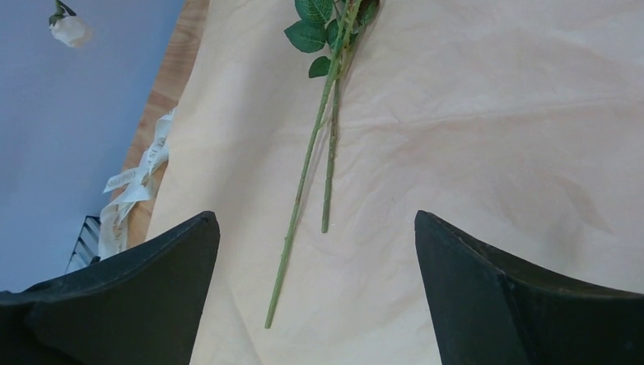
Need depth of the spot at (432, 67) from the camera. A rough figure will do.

Roughly 12 inches.

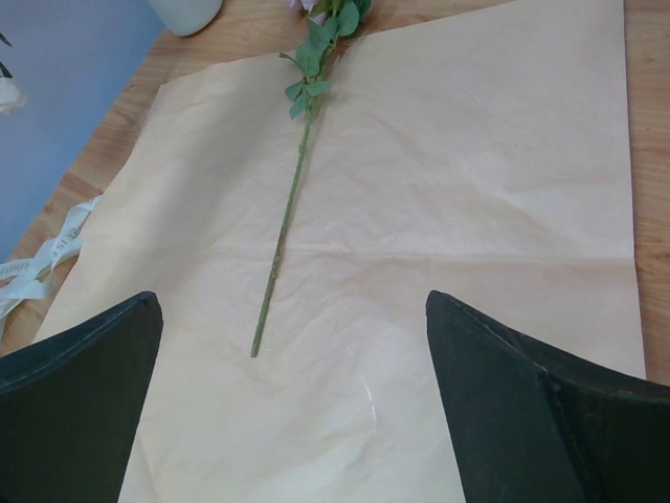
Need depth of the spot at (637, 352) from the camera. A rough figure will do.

Roughly 11 inches.

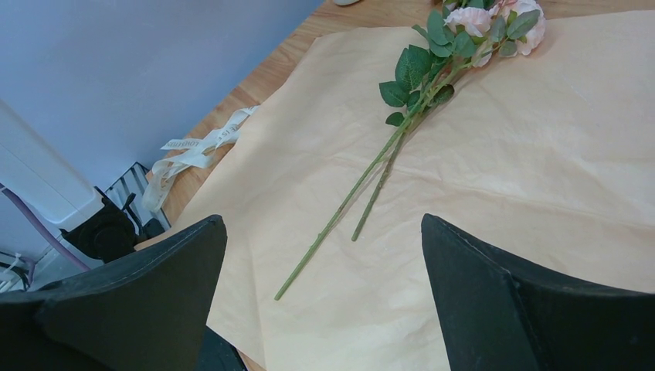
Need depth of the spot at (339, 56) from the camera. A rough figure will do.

Roughly 23 inches.

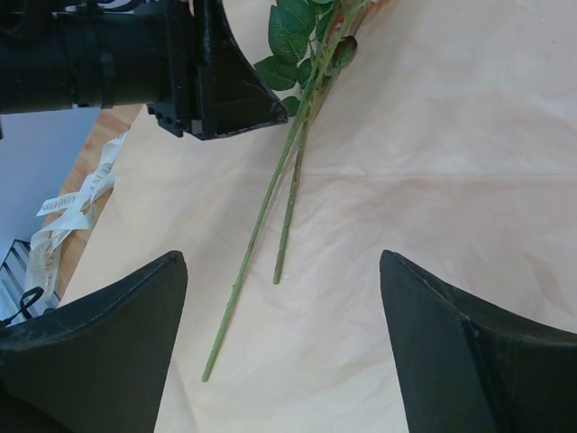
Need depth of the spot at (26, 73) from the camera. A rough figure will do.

Roughly 8 inches.

